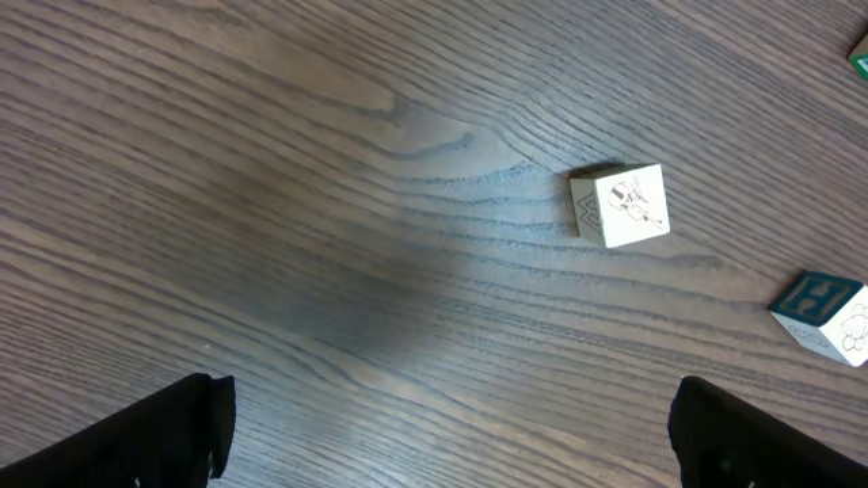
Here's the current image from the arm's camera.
Am I closer to the blue-lettered cube at (821,307) or to the cream cube at (619,195)?
=> That would be the cream cube.
